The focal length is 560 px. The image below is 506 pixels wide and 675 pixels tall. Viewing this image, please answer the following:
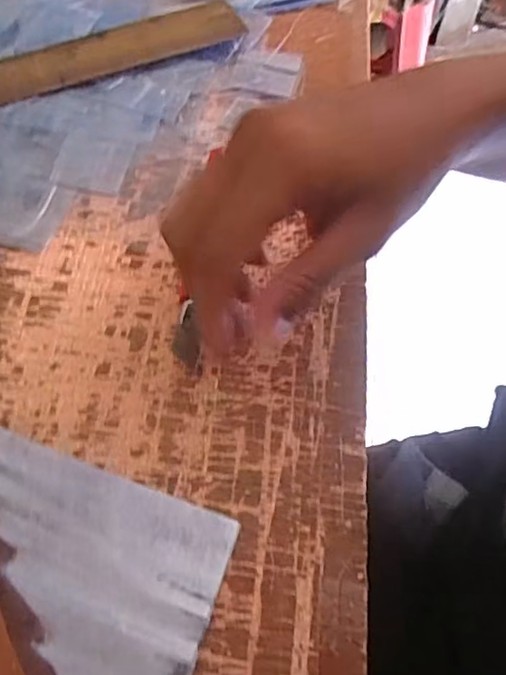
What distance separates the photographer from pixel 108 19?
1.526 feet

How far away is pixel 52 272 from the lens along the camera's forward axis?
0.335 meters

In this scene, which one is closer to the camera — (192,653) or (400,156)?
(192,653)

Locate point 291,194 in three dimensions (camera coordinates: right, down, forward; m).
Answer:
(0.014, -0.054, 0.233)

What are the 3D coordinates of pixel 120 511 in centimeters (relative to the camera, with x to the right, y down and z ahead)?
(-6.2, 8.2, 24.8)

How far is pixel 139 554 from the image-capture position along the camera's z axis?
239mm

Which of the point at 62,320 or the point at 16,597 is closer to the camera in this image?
the point at 16,597

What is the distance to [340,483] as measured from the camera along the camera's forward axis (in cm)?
27.4

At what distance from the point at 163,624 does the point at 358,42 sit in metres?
0.456

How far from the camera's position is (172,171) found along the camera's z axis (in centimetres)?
39.2

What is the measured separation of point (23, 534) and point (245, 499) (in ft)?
0.347

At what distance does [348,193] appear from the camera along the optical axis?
0.244 meters

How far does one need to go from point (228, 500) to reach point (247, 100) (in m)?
0.303

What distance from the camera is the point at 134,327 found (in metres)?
0.316

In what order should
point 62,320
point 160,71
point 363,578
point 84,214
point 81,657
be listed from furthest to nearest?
point 160,71
point 84,214
point 62,320
point 363,578
point 81,657

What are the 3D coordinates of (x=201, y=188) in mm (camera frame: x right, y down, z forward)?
(-23, -61, 247)

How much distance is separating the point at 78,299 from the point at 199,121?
6.80 inches

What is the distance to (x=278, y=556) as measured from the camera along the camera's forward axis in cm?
25.0

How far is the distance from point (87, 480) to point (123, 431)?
0.034 meters

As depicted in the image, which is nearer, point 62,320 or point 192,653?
point 192,653

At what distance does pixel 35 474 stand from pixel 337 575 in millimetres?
148

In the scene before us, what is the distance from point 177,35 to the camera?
1.514 feet

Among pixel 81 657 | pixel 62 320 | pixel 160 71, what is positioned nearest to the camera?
pixel 81 657
